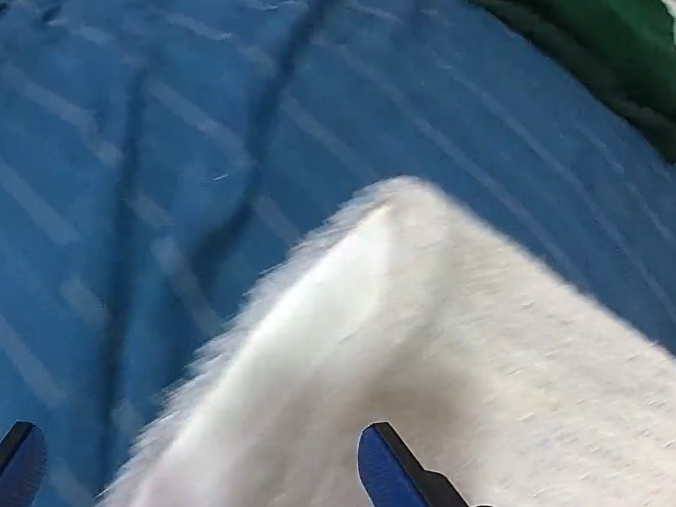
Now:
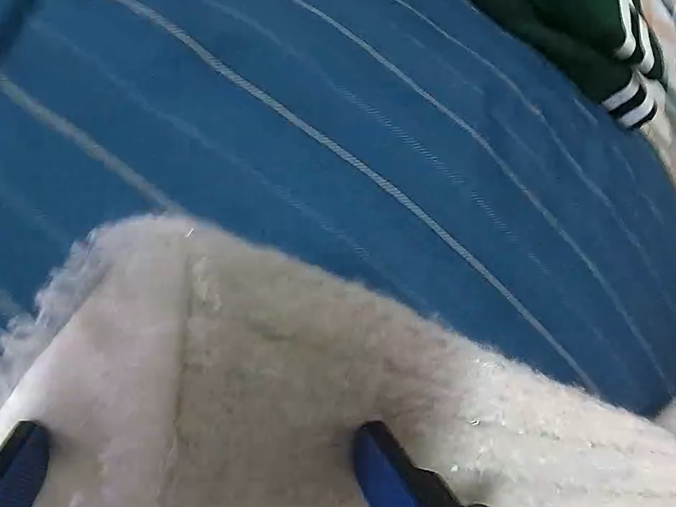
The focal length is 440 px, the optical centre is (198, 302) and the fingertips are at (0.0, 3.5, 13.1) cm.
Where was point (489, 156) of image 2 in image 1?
[584, 197]
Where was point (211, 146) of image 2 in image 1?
[412, 165]
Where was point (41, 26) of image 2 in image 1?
[307, 67]
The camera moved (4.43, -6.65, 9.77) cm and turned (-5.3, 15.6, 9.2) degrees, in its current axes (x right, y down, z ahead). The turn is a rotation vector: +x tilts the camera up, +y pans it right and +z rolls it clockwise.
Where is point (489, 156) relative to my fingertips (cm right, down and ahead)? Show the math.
Match in image 1: (584, 197)
Lens distortion: too large to triangulate
Depth by eye ≈ 17.4 cm
Right of the camera ≈ 14.4 cm
Down from the camera ≈ -7.2 cm
Offset = (right, down, depth) − fingertips = (14.4, -7.2, 17.4) − (0.0, 3.5, 13.1) = (14.4, -10.7, 4.3) cm
Between the fingers? no
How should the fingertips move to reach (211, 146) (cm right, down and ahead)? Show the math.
Match in image 1: (412, 165)
Lens distortion: too large to triangulate
Depth by eye ≈ 15.8 cm
Right of the camera ≈ 0.5 cm
Down from the camera ≈ -5.9 cm
Offset = (right, down, depth) − fingertips = (0.5, -5.9, 15.8) − (0.0, 3.5, 13.1) = (0.5, -9.4, 2.7) cm
Between the fingers? no
